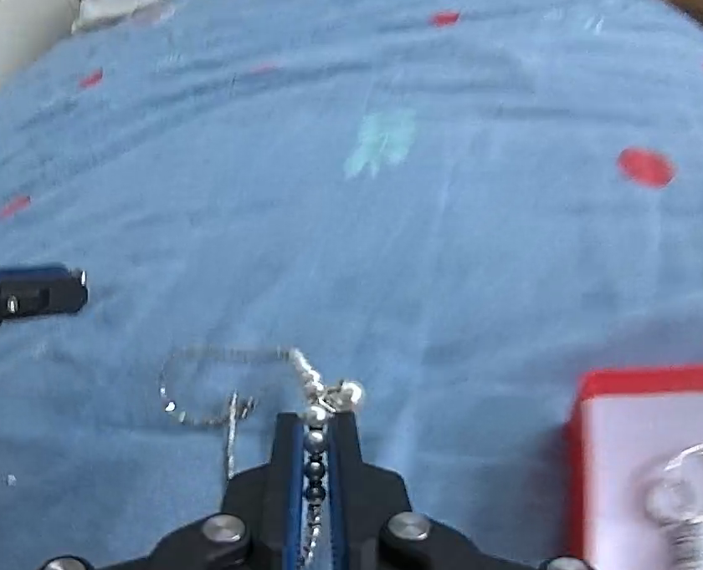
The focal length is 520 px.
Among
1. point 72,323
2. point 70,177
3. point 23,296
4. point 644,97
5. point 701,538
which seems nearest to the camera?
point 701,538

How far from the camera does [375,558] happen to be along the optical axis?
0.074m

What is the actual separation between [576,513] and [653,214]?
0.689ft

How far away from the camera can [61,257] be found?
0.341 m

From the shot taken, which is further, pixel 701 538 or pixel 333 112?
pixel 333 112

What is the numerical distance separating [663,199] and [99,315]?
0.371 metres

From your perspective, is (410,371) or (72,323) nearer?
(410,371)

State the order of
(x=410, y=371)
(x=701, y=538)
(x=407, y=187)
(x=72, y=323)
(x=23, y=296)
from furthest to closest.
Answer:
(x=407, y=187)
(x=72, y=323)
(x=410, y=371)
(x=23, y=296)
(x=701, y=538)

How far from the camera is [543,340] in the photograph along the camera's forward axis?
0.233m

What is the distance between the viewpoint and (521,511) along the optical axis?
0.579 feet

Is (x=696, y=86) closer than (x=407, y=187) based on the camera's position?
No

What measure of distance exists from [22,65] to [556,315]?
1.756 m

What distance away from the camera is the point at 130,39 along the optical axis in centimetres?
83.0

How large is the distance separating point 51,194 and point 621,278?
0.469 metres

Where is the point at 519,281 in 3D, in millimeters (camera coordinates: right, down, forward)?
(89, -2, 264)

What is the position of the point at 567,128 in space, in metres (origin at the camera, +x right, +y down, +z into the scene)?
(0.174, -0.125, 0.373)

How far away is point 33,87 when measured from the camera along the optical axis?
788 mm

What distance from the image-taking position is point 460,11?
0.620m

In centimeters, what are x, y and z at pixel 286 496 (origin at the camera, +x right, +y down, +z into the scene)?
(-1.2, 3.9, 8.9)

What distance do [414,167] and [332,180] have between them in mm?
59

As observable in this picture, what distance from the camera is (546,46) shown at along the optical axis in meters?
0.498

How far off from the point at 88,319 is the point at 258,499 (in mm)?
246

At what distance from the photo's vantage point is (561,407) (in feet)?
0.677
